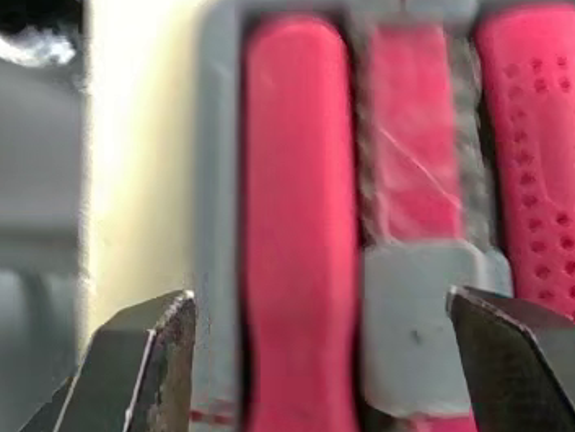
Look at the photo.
Input: Work out how far the point at (x=342, y=145) is from the camera's viewpoint.
A. 5.1 in B. 9.2 in
Output: A.
Input: Depth-wise, which is further back, the point at (x=546, y=330) or the point at (x=269, y=385)?
A. the point at (x=546, y=330) B. the point at (x=269, y=385)
Output: B.
Input: quick q: the point at (x=214, y=405) farther from cam than the point at (x=131, y=354)?
A. Yes B. No
Output: A.
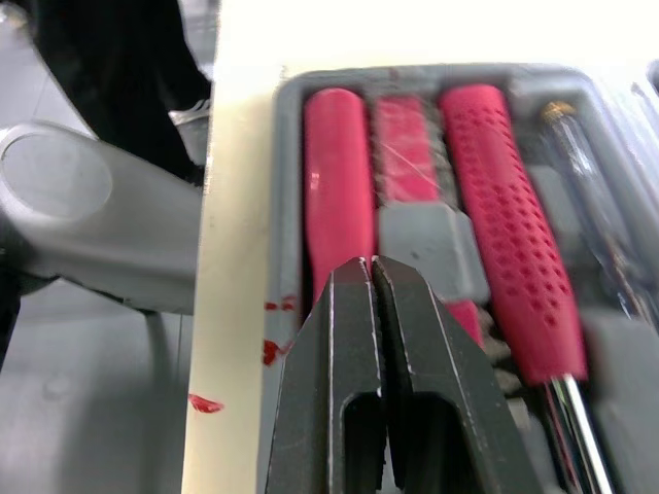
Input: Work out how far the point at (x=614, y=378) is from the camera's viewpoint.
A. 1.9 in B. 0.9 in C. 3.9 in
Output: C.
Input: Depth-wise, which is further back, the point at (x=265, y=413) or the point at (x=420, y=363)?
A. the point at (x=265, y=413) B. the point at (x=420, y=363)
Output: A.
Input: quick q: the point at (x=32, y=259) farther from cam than the point at (x=627, y=455)?
A. Yes B. No
Output: A.
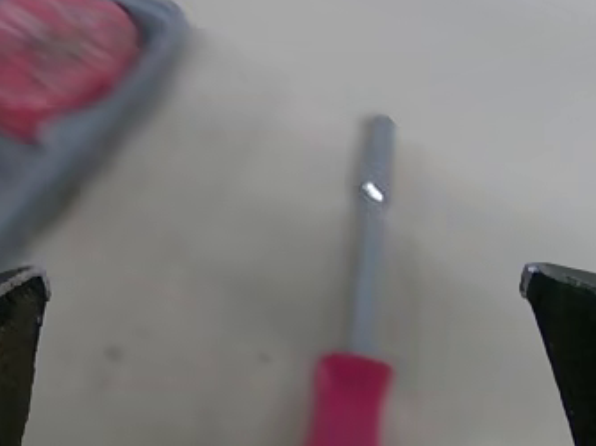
Input: Work out how far the point at (x=179, y=147) is from the camera's viewpoint.
A. 5.2 in B. 3.1 in C. 8.7 in
Output: C.
Input: Depth-wise, which is further back, the point at (x=420, y=254) or the point at (x=191, y=434)?
A. the point at (x=420, y=254) B. the point at (x=191, y=434)
Output: A.
Input: quick q: the point at (x=389, y=191) farther from cam than the point at (x=538, y=280)?
A. Yes B. No
Output: A.
